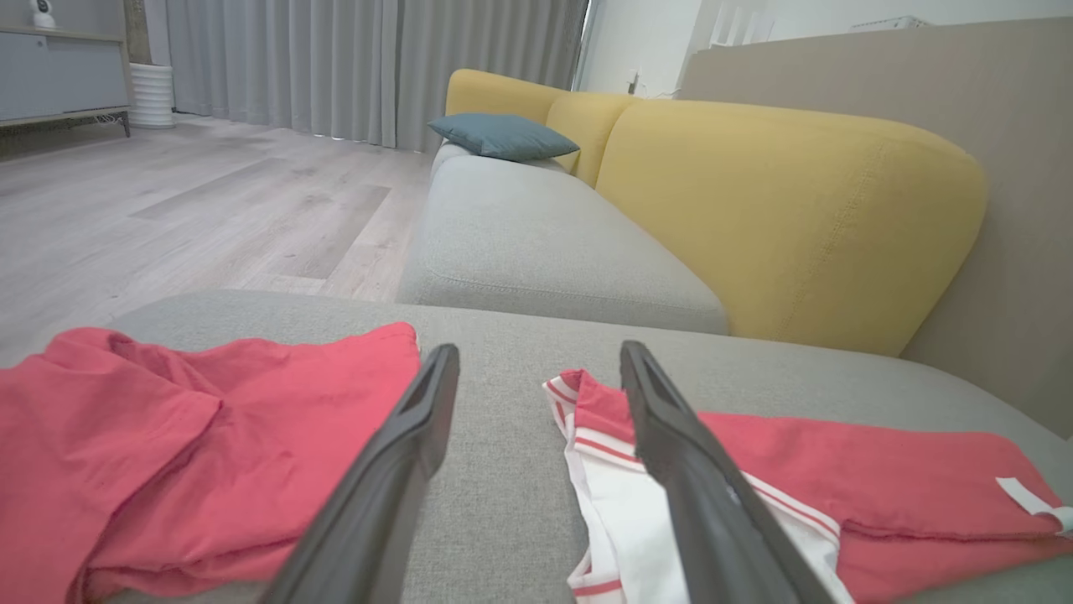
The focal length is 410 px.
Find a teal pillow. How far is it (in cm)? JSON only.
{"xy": [505, 137], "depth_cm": 158.8}
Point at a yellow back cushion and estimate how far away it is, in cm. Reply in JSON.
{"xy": [810, 206], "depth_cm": 63.0}
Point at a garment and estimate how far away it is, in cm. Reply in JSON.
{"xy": [180, 451], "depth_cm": 18.0}
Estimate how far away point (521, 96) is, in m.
2.563
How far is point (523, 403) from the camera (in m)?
0.308
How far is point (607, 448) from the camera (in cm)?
24.5
